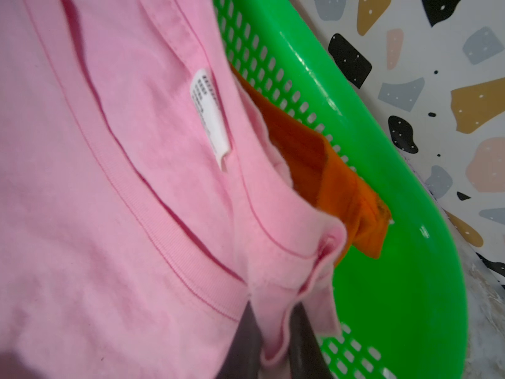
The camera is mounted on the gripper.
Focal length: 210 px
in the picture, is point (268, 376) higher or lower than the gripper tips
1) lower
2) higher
1

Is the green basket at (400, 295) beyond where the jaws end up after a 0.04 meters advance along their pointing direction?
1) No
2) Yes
1

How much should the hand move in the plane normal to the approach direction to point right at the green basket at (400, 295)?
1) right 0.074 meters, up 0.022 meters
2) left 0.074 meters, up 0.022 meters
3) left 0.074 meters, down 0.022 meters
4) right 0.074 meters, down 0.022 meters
4

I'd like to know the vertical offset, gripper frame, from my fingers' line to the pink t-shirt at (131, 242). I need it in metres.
Up 0.018 meters

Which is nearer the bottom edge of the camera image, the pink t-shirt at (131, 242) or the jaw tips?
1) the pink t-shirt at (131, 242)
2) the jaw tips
2

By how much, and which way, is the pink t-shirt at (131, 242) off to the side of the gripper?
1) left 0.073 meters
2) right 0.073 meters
1

